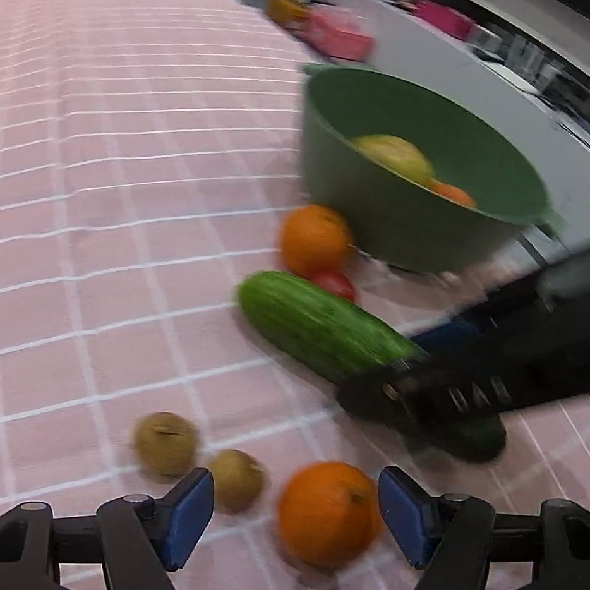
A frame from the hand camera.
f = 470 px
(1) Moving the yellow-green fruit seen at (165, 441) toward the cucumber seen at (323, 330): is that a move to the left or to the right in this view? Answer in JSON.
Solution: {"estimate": "right"}
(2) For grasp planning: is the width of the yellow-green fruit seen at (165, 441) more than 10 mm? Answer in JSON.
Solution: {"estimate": true}
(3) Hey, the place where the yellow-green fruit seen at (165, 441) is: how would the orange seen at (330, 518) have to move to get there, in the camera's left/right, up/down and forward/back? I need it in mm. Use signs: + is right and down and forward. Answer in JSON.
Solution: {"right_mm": -65, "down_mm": -28, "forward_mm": 8}
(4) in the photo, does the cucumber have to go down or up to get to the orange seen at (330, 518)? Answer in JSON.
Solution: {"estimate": "down"}
